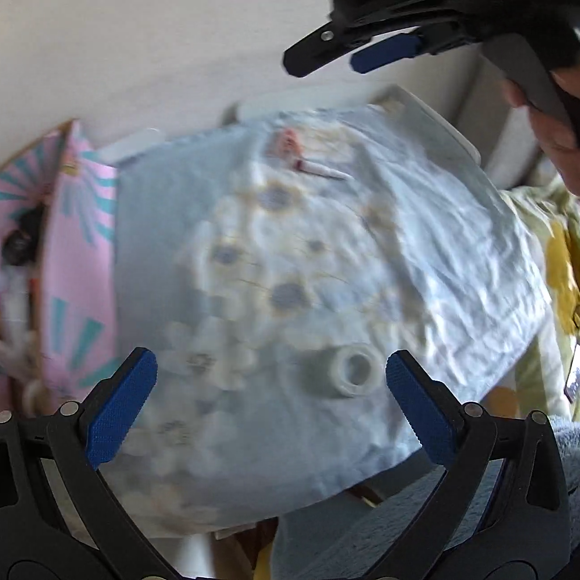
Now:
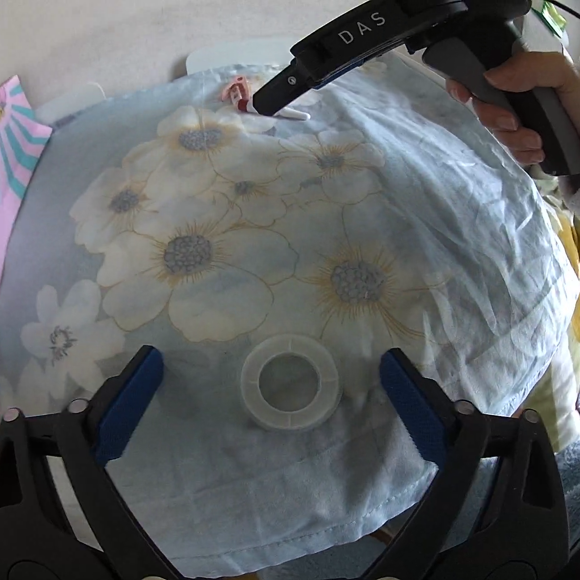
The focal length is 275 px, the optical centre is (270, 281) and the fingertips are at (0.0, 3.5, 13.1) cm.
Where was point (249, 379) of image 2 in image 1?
[335, 370]
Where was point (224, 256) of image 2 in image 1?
[312, 297]
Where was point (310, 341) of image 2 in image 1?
[366, 347]
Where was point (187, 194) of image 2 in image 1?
[275, 250]
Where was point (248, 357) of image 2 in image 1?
[334, 358]
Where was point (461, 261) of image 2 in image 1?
[453, 291]
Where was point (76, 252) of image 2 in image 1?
[195, 295]
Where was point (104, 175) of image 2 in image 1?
[198, 229]
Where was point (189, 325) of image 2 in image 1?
[296, 342]
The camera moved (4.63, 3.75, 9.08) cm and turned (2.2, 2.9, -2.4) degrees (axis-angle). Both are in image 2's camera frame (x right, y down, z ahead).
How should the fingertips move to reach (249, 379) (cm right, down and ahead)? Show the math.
In image 1: (335, 370)
Lens distortion: too large to triangulate
Estimated depth ≈ 11.1 cm
Right of the camera ≈ -0.9 cm
Down from the camera ≈ 4.2 cm
From the fingertips = (right, down, depth) - fingertips = (-0.9, 4.2, 11.1) - (0.0, 3.5, 13.1) = (-0.9, 0.7, -2.0) cm
Is that point where the fingertips would close? yes
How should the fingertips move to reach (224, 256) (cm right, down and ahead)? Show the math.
In image 1: (312, 297)
Lens distortion: small
With the camera's turn undone = (312, 297) rotated by (-2.2, -2.9, 2.4) degrees = (297, 309)
Disparity in x = 297 - 224 = 73 px
Pixels from centre = 297 - 270 = 27 px
Depth = (focal length · move right - pixels from centre · move ahead) / disparity = (275 · 4.63 - 27 · 9.08) / 73 = (1273.25 - 245.16) / 73 = 1028.09 / 73 = 14.1 cm
Right of the camera = (x - centre x) · depth / focal length = (224 - 270) · 14.1 / 275 = -2.4 cm
Down from the camera = (y - centre y) · depth / focal length = (256 - 281) · 14.1 / 275 = -1.3 cm
From the fingertips = (right, down, depth) - fingertips = (-2.4, -1.3, 14.1) - (0.0, 3.5, 13.1) = (-2.4, -4.8, 1.0) cm
Is that point where the fingertips would close? no
